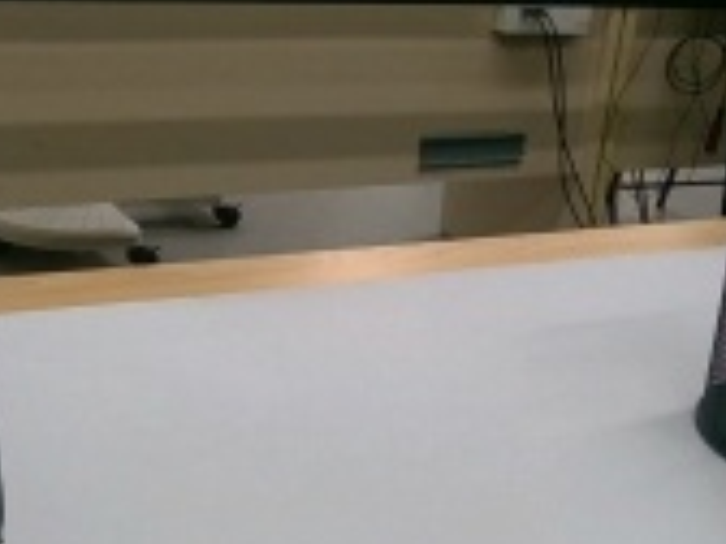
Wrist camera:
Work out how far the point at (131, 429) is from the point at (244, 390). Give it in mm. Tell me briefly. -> The distance of the point at (131, 429) from the point at (244, 390) is about 52 millimetres.
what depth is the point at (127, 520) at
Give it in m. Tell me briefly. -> The camera is separated from the point at (127, 520) by 0.301 metres.
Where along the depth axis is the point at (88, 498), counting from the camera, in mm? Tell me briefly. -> In camera coordinates, the point at (88, 498) has a depth of 311 millimetres.
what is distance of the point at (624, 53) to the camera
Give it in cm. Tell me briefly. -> The point at (624, 53) has a depth from the camera of 172.1 centimetres.
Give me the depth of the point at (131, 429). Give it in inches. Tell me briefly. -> The depth of the point at (131, 429) is 13.9 inches.
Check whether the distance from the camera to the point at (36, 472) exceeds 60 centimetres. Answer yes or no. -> no
